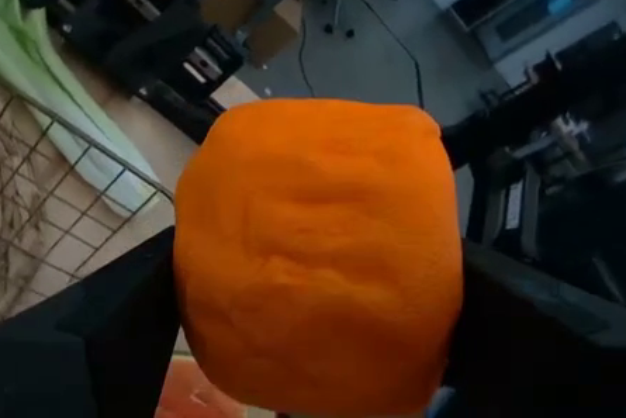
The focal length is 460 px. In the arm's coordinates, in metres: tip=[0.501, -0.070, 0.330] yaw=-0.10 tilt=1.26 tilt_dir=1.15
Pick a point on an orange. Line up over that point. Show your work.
Orange: at (321, 256)
Going straight down, the gripper lands at: (308, 248)
Offset right in the image ≈ -0.015 m, ignoring height (the point only appears right of the landing spot because of the viewpoint)
Offset up in the image ≈ -0.016 m
Image right, in the arm's axes = (cos(yaw), sin(yaw)) = (cos(-0.10), sin(-0.10)) = (0.995, -0.100)
Image up, in the arm's axes = (-sin(yaw), cos(yaw)) = (0.100, 0.995)
Move = offset right × image right + offset up × image up = -0.015 × (0.995, -0.100) + (-0.016) × (0.100, 0.995) = (-0.017, -0.014) m
New position = tip + move = (0.501, -0.070) + (-0.017, -0.014) = (0.484, -0.084) m
Length of the move = √((-0.017)² + (-0.014)²) = 0.022 m
Lined up already (within 0.02 m)? 0.022 ≥ 0.02, so no
